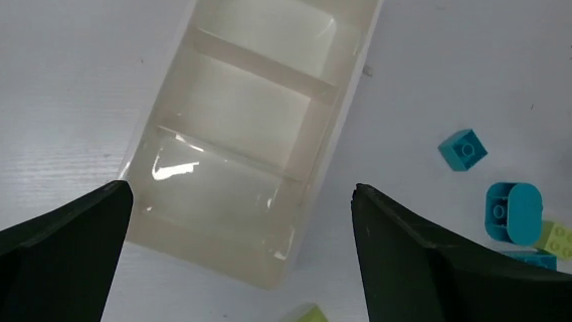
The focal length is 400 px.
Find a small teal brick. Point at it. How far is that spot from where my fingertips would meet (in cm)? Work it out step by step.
Where the fingertips would meet: pixel (235, 191), depth ≈ 14.9 cm
Small teal brick: pixel (462, 149), depth ≈ 39.7 cm
Ahead = object depth - fingertip depth = 39.7 - 14.9 = 24.8 cm
Right of the fingertips ≈ 22.0 cm
Down from the fingertips ≈ -1.5 cm
Distance = √(ahead² + right² + down²) = √(24.8² + 22.0² + (-1.5)²) = 33.2 cm
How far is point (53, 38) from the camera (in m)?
0.366
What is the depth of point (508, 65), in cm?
43.1
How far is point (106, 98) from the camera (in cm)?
36.9
